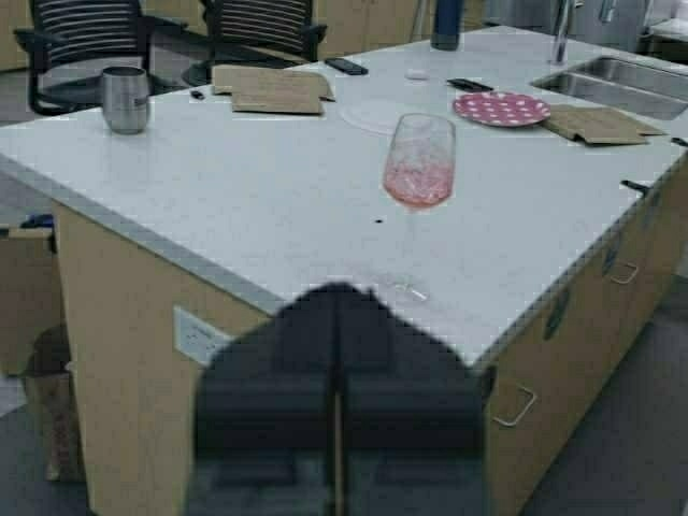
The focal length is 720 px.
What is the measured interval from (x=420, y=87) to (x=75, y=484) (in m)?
1.215

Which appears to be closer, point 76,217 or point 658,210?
point 76,217

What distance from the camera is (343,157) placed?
1230mm

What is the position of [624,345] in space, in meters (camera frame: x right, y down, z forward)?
(0.795, 0.193, 2.036)

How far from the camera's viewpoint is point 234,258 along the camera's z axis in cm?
88.2

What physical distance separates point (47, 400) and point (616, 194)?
1.169 metres

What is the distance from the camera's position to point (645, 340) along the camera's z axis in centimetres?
236.1

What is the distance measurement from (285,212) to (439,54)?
124.0 cm

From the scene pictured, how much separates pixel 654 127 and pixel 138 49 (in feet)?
5.779

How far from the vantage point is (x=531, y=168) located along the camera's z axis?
128.0 centimetres

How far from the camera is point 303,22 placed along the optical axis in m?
2.726

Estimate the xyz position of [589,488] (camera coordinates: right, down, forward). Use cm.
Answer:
(59.5, 51.4, 173.7)

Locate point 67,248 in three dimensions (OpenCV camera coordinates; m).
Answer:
(-0.429, -0.045, 1.099)

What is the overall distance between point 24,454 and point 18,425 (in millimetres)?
109

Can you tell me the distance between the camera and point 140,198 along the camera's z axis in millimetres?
1001

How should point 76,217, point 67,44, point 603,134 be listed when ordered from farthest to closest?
point 67,44 → point 603,134 → point 76,217

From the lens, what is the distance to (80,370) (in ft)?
3.993

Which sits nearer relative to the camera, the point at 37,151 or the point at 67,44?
the point at 37,151

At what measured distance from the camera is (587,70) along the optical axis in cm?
221.4

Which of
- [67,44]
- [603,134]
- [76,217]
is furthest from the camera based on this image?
[67,44]

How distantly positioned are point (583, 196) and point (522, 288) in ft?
1.228

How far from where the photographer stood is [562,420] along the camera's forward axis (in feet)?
5.219
